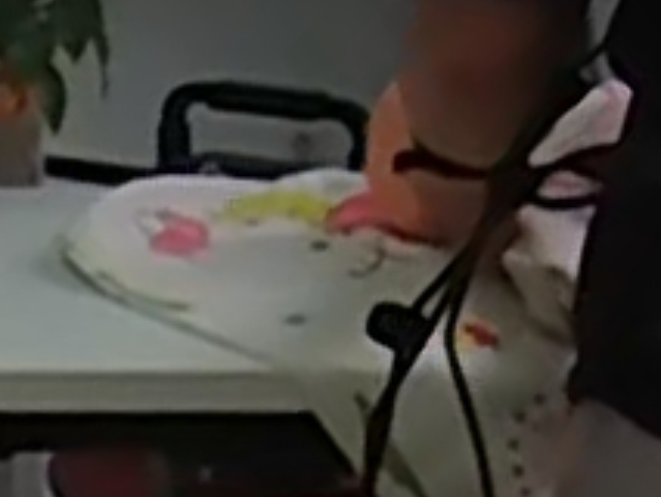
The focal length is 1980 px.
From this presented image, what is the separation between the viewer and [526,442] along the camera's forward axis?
116.1 centimetres

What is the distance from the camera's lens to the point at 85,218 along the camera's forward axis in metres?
1.368

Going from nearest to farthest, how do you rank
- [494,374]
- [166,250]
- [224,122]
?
[494,374] < [166,250] < [224,122]

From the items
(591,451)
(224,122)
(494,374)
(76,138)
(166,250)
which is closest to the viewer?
(591,451)

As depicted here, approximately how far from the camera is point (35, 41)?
148.4cm

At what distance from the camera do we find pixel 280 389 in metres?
1.152

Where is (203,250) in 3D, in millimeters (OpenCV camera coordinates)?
(-87, 1, 1352)

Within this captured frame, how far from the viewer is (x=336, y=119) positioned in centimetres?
182.2

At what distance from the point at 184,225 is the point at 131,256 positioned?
80 mm

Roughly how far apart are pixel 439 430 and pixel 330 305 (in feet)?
0.472

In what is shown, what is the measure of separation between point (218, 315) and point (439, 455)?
17.2 centimetres

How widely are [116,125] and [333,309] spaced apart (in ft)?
3.570

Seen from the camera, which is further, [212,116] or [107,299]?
[212,116]

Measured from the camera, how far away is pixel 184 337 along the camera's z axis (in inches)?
47.30

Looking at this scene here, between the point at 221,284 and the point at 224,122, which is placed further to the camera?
the point at 224,122

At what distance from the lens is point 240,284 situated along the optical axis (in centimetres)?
128.9

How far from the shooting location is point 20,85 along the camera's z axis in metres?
1.502

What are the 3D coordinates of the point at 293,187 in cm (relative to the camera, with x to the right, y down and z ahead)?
(-2.8, -4.6, 151.0)

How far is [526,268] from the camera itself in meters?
1.214

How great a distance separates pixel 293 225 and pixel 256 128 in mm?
443

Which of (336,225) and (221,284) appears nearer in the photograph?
(221,284)

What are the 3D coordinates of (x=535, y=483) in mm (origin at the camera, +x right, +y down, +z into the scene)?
(118, 135, 1160)

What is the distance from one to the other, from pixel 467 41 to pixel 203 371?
0.896ft
